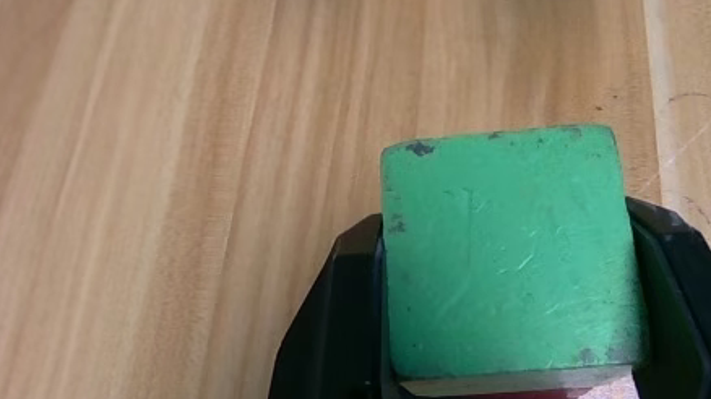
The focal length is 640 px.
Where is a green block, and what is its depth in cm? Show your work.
Position in the image: (515, 296)
Opposite edges: (387, 268), (633, 253)
Apparent size = √((633 - 387)² + (268 - 253)²) = 246 px
Actual size ≈ 4.1 cm
Distance = focal length · actual size / apparent size = 640 · 4.1 / 246 = 10.7 cm
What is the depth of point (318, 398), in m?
0.082
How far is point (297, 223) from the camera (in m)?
0.207
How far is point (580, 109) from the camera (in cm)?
22.4
